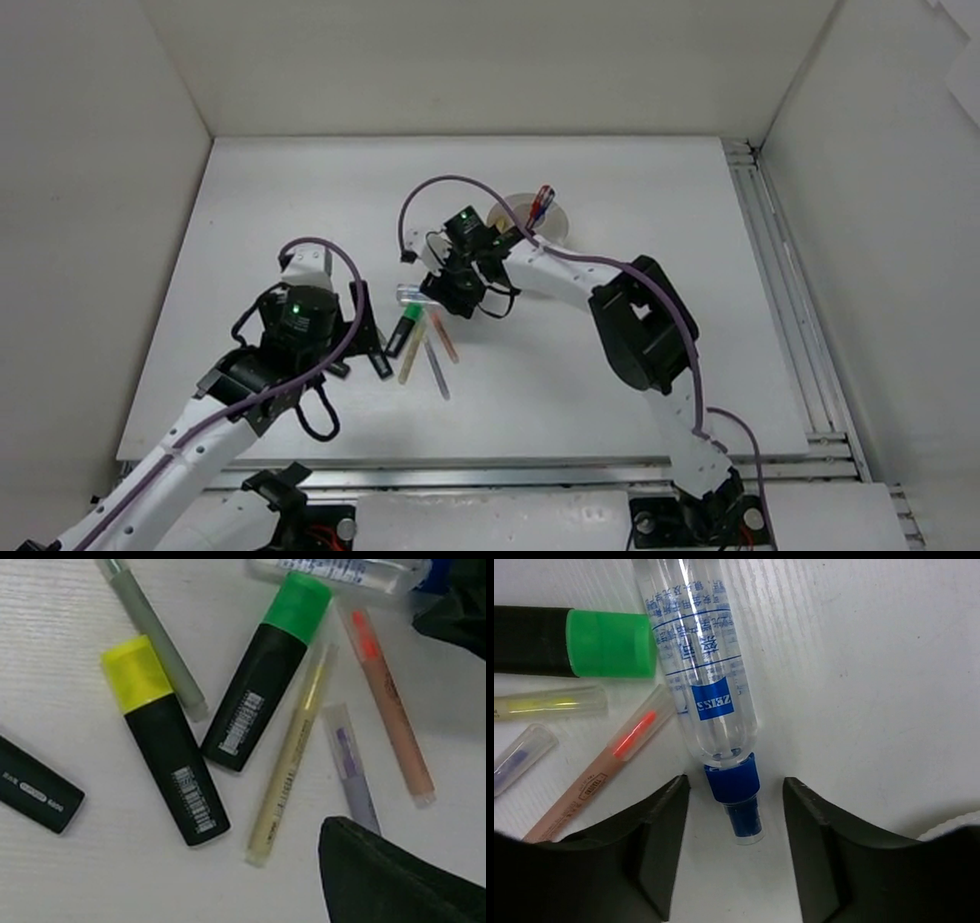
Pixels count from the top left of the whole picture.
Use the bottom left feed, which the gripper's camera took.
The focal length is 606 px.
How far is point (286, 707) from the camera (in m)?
0.312
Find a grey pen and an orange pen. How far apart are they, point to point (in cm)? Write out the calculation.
Grey pen: at (139, 608), depth: about 30.2 cm
Orange pen: at (391, 724), depth: about 31.5 cm
Gap in the image plane: about 14.3 cm
Depth gap = 31.5 - 30.2 = 1.3 cm
Straight-line distance = sqrt(gap in the image plane^2 + depth gap^2) = sqrt(14.3^2 + 1.3^2) = 14.4 cm
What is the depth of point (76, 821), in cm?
29.8
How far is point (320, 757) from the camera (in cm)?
31.3
